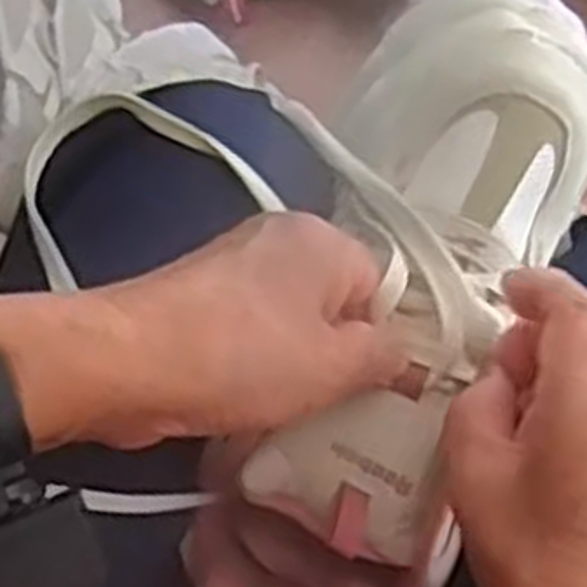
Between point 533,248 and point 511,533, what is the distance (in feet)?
0.449

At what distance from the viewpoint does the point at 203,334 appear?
345 millimetres

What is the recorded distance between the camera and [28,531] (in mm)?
349

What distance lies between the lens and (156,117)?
0.469m

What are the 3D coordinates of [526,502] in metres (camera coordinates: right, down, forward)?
(0.066, 0.058, 0.359)

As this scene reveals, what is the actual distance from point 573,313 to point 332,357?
0.237ft

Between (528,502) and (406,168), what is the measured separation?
0.147 m

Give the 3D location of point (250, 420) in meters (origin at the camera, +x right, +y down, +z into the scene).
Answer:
(-0.012, 0.035, 0.358)

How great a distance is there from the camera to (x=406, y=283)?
0.418m

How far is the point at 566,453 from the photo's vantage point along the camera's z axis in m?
0.352

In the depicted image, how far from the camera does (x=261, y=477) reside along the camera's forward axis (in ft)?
1.380

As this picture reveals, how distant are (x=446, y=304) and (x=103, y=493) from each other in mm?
137

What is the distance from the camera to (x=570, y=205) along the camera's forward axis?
0.477 metres

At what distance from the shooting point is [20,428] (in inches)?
12.95

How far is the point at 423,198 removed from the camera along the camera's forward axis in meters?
0.451

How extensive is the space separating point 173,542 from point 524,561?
15.1cm

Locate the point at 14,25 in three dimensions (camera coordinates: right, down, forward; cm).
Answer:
(-17.7, -17.1, 79.2)
